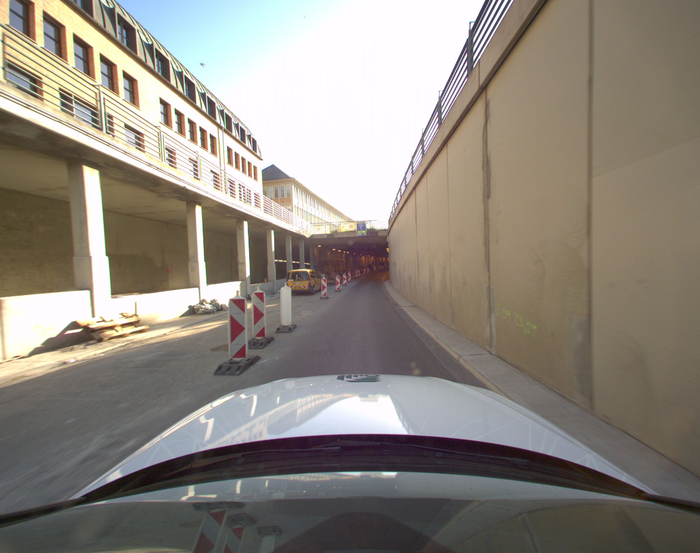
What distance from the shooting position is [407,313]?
9631 mm

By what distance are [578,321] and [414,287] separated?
8.58 metres

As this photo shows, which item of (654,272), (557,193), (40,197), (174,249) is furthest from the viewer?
(174,249)

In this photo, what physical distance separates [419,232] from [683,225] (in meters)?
8.20

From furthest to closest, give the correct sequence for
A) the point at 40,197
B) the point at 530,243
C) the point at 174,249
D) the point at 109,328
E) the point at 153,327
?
the point at 174,249
the point at 40,197
the point at 153,327
the point at 109,328
the point at 530,243

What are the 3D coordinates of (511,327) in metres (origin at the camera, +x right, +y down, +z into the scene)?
(2.36, 0.78, 3.94)

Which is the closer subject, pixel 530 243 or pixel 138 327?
pixel 530 243

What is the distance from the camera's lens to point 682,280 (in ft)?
5.97

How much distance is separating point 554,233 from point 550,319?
100 centimetres

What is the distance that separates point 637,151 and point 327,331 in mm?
6211

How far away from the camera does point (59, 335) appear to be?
570cm

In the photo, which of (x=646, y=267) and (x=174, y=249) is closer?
(x=646, y=267)

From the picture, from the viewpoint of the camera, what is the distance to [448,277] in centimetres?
676

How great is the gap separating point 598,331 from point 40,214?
15.4 metres

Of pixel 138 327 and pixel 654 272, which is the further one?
pixel 138 327

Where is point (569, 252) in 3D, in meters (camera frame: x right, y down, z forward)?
(2.29, -0.24, 2.80)

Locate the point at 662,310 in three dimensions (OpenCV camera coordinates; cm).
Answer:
(227, 26, 193)

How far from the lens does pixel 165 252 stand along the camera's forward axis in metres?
15.1

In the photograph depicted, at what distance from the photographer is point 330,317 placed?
931 centimetres

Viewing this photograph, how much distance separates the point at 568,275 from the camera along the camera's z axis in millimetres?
2819

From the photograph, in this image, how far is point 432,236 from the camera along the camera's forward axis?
26.0 ft

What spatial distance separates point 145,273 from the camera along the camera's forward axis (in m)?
13.7

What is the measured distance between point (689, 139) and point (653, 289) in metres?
1.04
